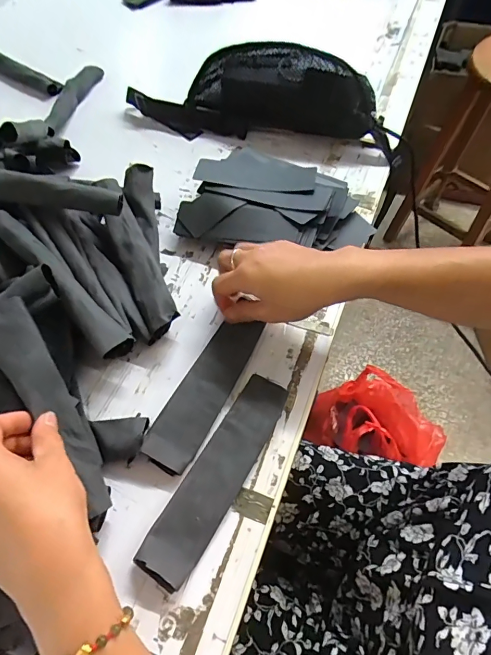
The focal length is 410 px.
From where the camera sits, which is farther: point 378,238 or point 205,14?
point 378,238

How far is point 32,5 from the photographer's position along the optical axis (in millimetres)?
1043

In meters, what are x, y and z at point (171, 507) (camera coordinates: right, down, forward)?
(-0.062, 0.150, 0.341)

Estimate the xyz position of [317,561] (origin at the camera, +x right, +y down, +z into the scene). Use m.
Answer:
(0.089, 0.287, 0.499)

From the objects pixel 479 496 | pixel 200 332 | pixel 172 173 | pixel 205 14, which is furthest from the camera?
pixel 205 14

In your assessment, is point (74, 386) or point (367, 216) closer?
point (74, 386)

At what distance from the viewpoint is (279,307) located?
37.7cm

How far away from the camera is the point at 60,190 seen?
0.397 meters

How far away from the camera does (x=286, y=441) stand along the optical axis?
37.8 centimetres

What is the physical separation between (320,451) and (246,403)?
20.1 centimetres

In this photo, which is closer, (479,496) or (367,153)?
(479,496)

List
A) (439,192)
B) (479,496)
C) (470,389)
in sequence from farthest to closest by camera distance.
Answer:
(439,192) → (470,389) → (479,496)

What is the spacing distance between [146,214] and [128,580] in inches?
14.11

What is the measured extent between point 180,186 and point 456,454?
1.011 m

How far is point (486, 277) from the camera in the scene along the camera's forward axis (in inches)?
14.32

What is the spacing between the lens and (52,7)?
1.038 m

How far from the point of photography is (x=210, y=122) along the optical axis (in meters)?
0.626

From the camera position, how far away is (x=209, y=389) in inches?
15.40

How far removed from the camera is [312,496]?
0.491 metres

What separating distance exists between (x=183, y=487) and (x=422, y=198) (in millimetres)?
1489

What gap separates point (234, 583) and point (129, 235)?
34.5 centimetres

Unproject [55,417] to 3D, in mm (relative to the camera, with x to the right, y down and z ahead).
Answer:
(-150, 71, 325)

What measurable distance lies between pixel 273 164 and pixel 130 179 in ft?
0.596
